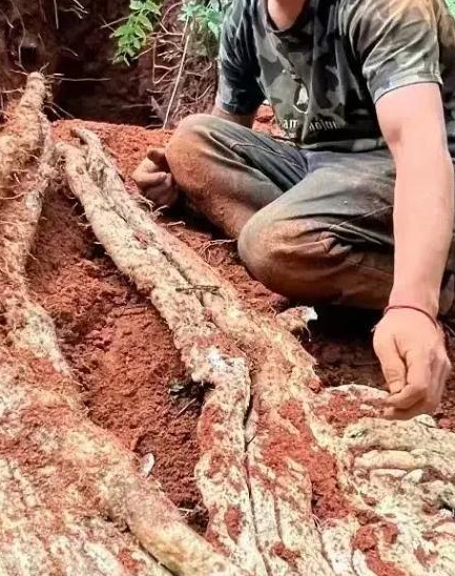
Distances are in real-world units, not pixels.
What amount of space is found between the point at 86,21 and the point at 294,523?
11.5ft

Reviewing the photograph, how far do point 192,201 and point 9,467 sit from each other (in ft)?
3.85

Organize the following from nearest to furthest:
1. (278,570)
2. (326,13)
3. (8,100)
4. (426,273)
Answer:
1. (278,570)
2. (426,273)
3. (326,13)
4. (8,100)

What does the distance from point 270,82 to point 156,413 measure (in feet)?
3.58

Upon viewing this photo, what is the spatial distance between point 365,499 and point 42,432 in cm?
60

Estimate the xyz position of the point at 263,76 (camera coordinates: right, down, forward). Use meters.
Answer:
(0.09, -0.57, 2.59)

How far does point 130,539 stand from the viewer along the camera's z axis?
152cm

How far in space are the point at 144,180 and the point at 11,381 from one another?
952 mm

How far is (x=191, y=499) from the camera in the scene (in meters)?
1.66

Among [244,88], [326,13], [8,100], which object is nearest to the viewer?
[326,13]

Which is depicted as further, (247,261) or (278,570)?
(247,261)

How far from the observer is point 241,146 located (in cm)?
258

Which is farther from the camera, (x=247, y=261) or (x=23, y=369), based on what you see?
(x=247, y=261)

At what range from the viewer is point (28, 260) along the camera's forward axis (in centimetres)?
232

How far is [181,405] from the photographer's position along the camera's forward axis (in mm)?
1900

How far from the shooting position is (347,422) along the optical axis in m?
1.82

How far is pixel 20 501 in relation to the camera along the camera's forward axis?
5.12 ft

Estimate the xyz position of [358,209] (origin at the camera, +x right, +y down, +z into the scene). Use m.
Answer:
(0.31, -0.18, 2.24)

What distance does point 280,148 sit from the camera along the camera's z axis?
263cm

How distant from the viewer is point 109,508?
157cm

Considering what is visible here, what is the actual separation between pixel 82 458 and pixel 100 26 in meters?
3.36

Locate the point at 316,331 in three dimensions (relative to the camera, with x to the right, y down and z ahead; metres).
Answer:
(0.21, 0.11, 2.23)

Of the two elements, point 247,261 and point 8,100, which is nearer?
point 247,261
